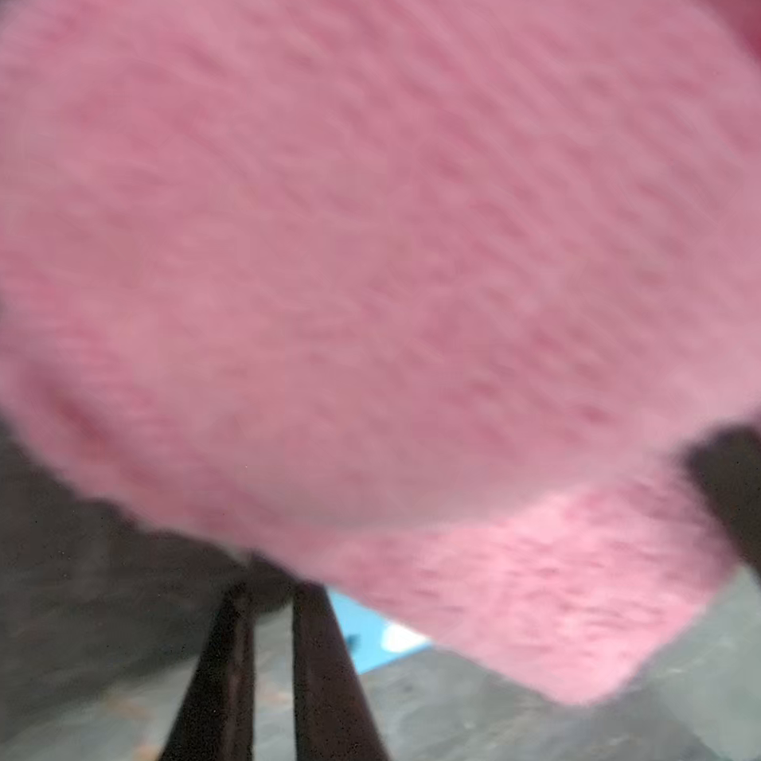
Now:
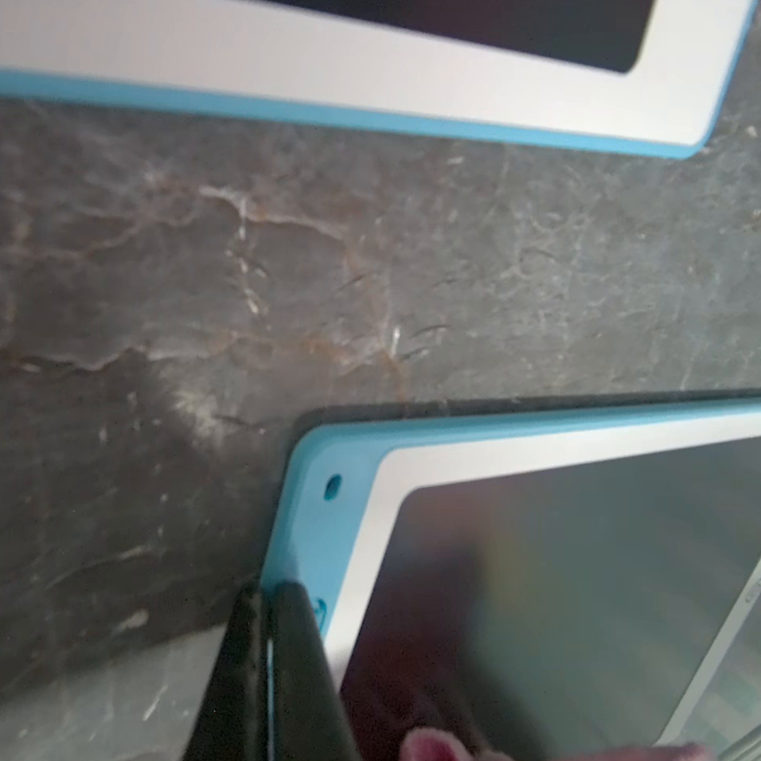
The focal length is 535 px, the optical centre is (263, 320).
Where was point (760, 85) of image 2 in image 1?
out of view
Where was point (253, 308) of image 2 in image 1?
moved
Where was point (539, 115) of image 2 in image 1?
out of view
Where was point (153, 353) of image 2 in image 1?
moved
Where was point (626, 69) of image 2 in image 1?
out of view
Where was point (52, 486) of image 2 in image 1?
moved
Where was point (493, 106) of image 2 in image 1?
out of view
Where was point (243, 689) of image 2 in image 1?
on the gripper
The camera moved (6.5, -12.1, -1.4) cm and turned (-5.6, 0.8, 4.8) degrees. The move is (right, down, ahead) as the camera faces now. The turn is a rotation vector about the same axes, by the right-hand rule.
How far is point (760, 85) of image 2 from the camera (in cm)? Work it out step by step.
Match in image 1: out of view, so can't triangulate
Depth ≈ 11.0 cm
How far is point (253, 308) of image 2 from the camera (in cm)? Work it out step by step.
Match in image 1: it moved, so can't triangulate
Depth ≈ 7.6 cm
